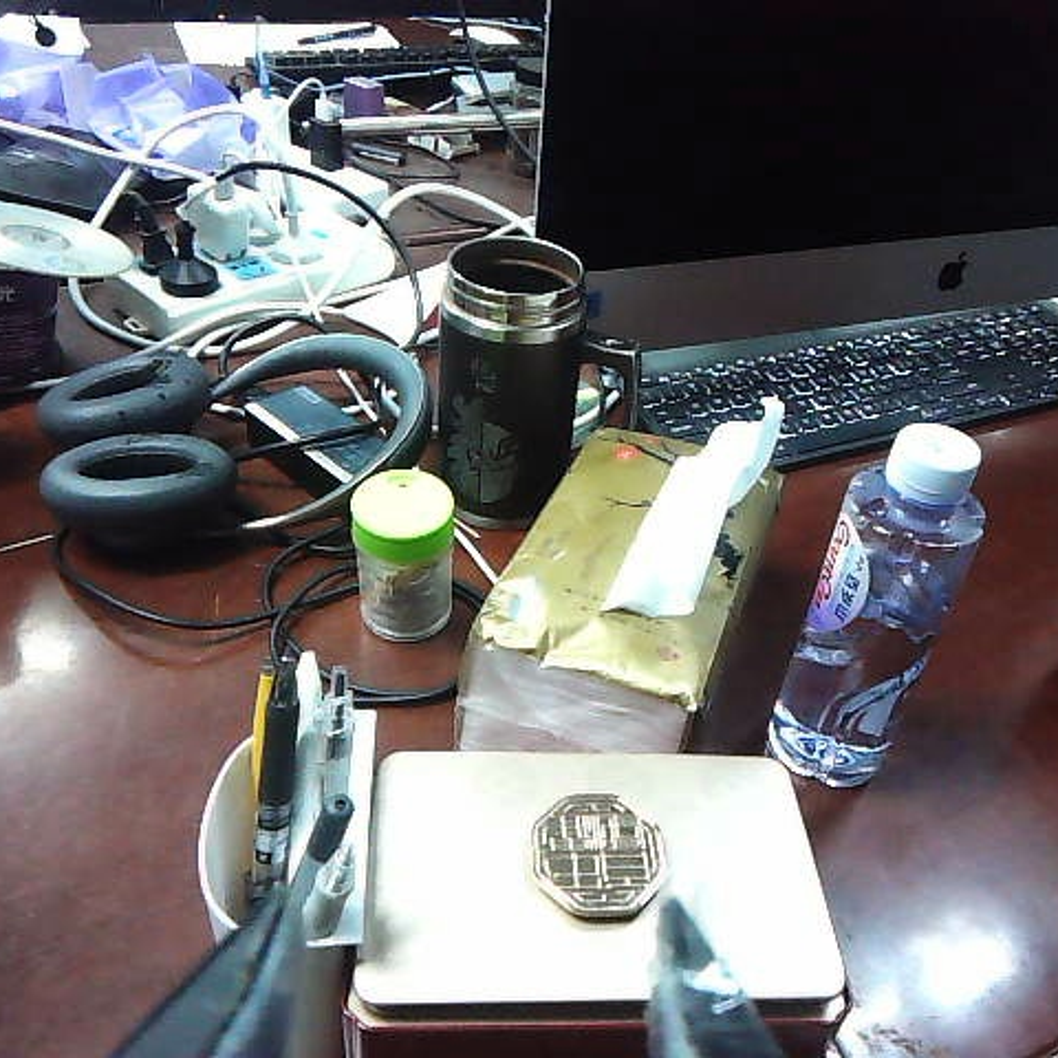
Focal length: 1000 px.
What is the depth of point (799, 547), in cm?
62.3
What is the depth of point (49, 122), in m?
0.929
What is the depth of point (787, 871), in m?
0.337
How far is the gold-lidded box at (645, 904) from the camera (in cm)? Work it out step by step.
True size ≈ 14.7 cm
Opposite edges: (371, 904), (825, 904)
Apparent size = 825 - 371 = 454 px
Depth = focal length · true size / apparent size = 1000 · 14.7 / 454 = 32.4 cm
